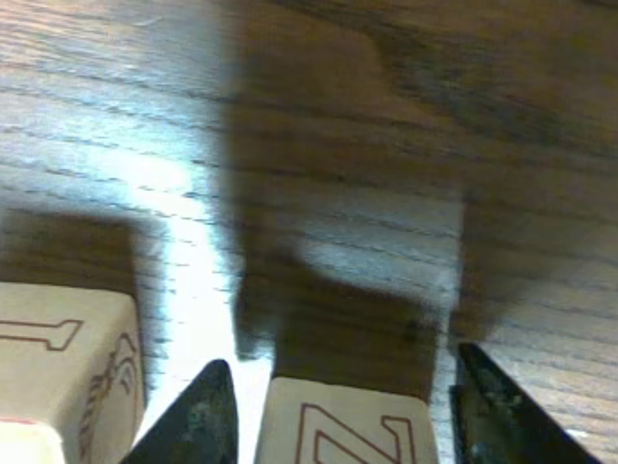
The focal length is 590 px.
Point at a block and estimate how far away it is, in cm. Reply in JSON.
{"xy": [347, 450], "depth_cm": 8.6}
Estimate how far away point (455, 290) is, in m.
0.097
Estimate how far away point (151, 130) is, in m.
0.088
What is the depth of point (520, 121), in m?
0.086
